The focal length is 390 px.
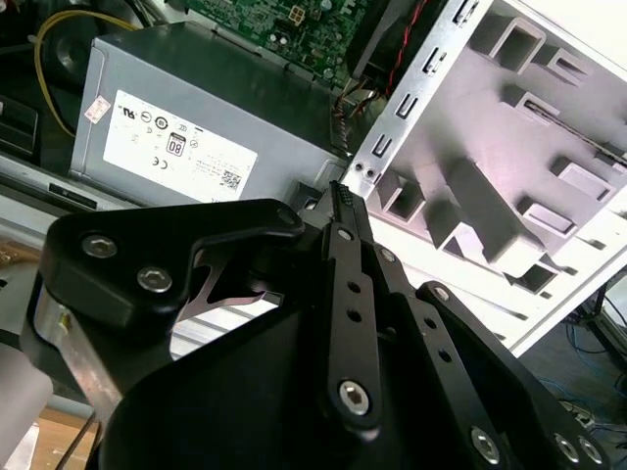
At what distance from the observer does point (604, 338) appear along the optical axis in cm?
104.9

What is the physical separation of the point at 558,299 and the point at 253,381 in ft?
1.62

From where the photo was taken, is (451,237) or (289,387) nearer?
(289,387)

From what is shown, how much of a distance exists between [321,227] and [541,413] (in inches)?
3.14

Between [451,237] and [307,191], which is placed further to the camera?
[451,237]

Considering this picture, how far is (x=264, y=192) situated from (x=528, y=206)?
282 mm

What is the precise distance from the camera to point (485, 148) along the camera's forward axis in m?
0.36

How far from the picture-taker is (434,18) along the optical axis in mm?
167

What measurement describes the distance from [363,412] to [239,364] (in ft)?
0.08

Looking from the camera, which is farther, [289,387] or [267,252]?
[267,252]

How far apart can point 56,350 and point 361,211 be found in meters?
0.11

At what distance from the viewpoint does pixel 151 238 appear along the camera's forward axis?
86 millimetres

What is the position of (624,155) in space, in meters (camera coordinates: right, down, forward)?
(0.269, -0.066, 0.331)

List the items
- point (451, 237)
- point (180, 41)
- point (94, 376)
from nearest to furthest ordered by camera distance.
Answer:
point (94, 376) → point (180, 41) → point (451, 237)

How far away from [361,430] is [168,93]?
187mm

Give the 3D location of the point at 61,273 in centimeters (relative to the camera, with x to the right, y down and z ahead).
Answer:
(-4.7, 0.8, 7.2)

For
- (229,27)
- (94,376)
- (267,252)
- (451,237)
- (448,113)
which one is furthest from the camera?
(451,237)

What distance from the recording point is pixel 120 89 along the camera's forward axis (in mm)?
195

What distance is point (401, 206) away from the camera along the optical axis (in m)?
0.37

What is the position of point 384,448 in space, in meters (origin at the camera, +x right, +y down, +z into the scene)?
(0.013, 0.038, 0.067)

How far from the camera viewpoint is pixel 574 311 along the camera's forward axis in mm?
1155

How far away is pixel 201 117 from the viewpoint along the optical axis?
0.662ft

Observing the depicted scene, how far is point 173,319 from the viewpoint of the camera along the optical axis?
7.6cm
